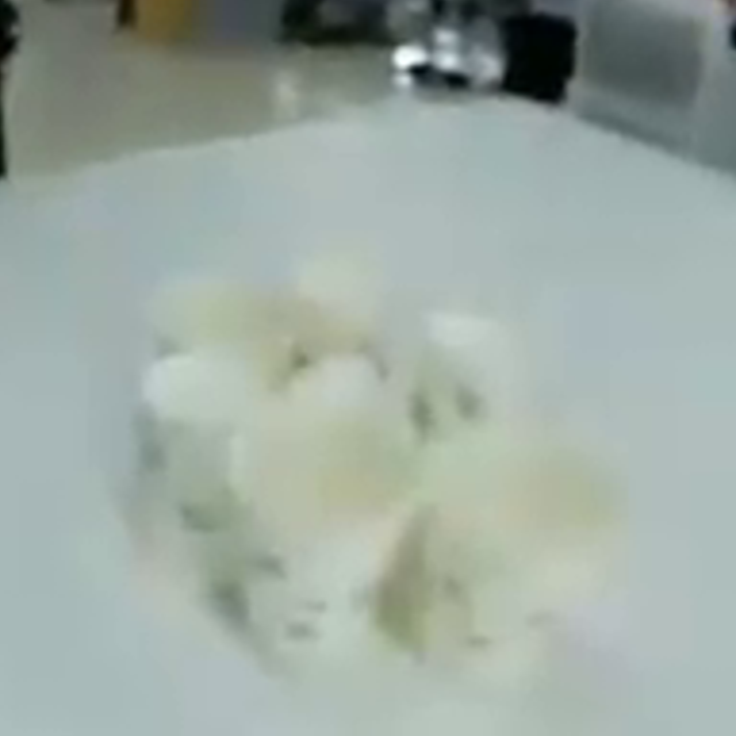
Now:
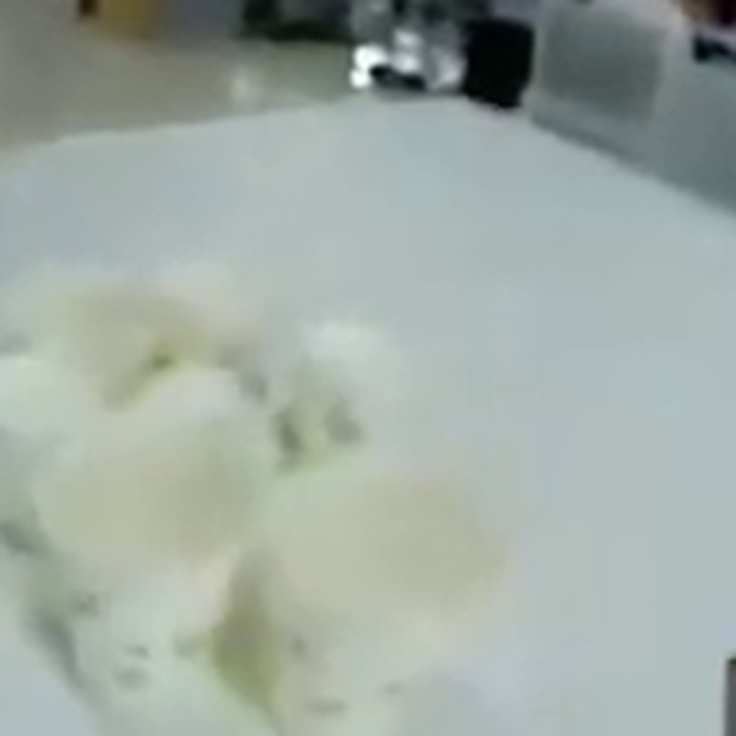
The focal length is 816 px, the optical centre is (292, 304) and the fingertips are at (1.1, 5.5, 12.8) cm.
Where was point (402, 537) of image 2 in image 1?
[539, 492]
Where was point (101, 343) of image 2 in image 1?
[255, 338]
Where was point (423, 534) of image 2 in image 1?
[555, 489]
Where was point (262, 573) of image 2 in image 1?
[424, 527]
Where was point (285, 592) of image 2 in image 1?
[442, 543]
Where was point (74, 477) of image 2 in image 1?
[250, 458]
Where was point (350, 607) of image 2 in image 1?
[497, 556]
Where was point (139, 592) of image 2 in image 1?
[319, 553]
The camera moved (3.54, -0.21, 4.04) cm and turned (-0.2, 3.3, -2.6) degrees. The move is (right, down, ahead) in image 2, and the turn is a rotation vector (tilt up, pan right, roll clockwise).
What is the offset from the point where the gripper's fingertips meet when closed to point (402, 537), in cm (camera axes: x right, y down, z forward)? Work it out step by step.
In image 1: (539, 492)
Lens distortion: too large to triangulate
Depth by eye ≈ 23.7 cm
Right of the camera ≈ 3.3 cm
Down from the camera ≈ 7.0 cm
From the fingertips = (right, down, depth) − fingertips = (3.3, 7.0, 23.7) − (1.1, 5.5, 12.8) = (2.2, 1.5, 10.9) cm
Would the fingertips close on that exact spot? no
